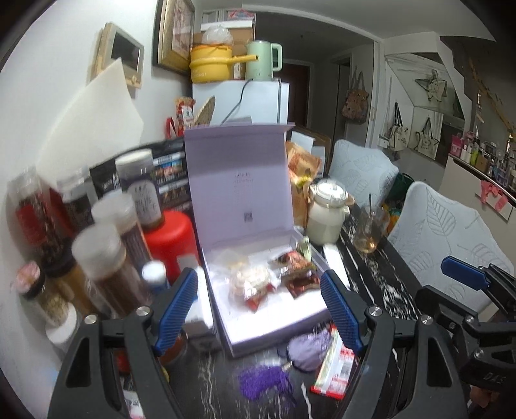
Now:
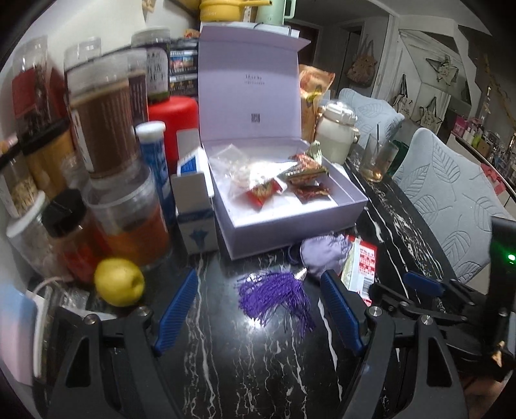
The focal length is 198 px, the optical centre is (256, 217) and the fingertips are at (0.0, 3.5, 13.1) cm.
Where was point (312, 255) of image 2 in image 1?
[297, 353]
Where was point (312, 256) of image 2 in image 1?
[297, 354]
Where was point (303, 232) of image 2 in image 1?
[291, 332]
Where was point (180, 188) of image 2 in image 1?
[187, 327]
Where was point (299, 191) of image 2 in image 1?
[291, 286]
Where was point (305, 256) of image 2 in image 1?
[291, 353]
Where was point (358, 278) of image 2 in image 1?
[338, 364]
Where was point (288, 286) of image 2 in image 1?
[277, 376]
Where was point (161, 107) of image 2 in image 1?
[158, 235]
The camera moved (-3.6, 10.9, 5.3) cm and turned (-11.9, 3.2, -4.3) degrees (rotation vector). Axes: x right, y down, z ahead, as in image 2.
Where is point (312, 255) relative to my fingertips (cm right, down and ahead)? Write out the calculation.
In image 1: (297, 353)
Lens distortion: too large to triangulate
Depth by eye ~ 23.2 cm
Right of the camera ~ 6.8 cm
Down from the camera ~ 4.5 cm
Offset = (right, down, depth) - fingertips = (6.8, 4.5, 23.2) - (0.0, 3.5, 13.1) = (6.8, 1.0, 10.1) cm
Is that point where the fingertips would close? no
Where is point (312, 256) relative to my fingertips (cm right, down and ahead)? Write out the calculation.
In image 1: (297, 354)
Lens distortion: too large to triangulate
Depth by eye ~ 23.1 cm
Right of the camera ~ 6.8 cm
Down from the camera ~ 4.7 cm
Offset = (right, down, depth) - fingertips = (6.8, 4.7, 23.1) - (0.0, 3.5, 13.1) = (6.8, 1.2, 10.0) cm
Is that point where the fingertips would close? no
